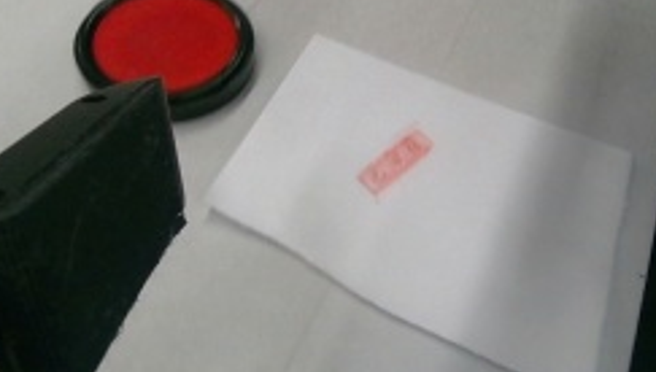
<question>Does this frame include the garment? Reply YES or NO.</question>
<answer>NO</answer>
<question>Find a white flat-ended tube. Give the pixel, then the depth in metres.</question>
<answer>no white flat-ended tube visible</answer>
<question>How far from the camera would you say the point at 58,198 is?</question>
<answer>0.070 m</answer>
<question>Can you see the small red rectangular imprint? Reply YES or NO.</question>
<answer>YES</answer>
